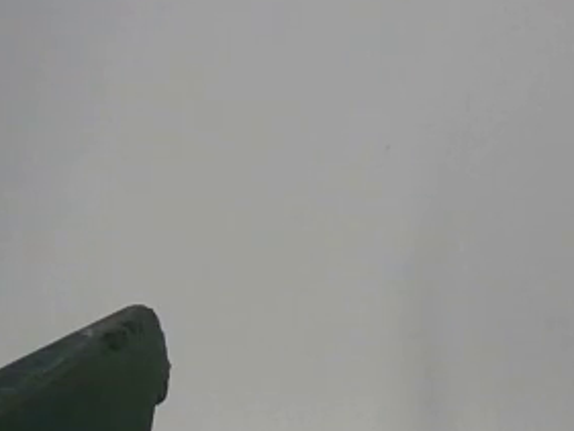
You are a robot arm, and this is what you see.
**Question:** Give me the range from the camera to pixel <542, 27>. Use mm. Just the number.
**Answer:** 315

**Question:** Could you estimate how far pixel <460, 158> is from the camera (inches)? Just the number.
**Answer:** 13

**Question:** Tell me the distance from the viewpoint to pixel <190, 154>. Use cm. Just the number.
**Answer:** 40

